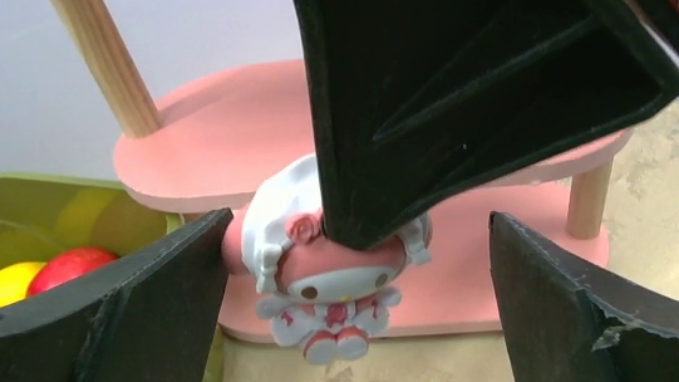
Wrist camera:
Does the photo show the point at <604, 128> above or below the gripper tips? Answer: Above.
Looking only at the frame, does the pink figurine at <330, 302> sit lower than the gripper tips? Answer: Yes.
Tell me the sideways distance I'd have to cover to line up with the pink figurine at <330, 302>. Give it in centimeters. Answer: Left 0.7 cm.
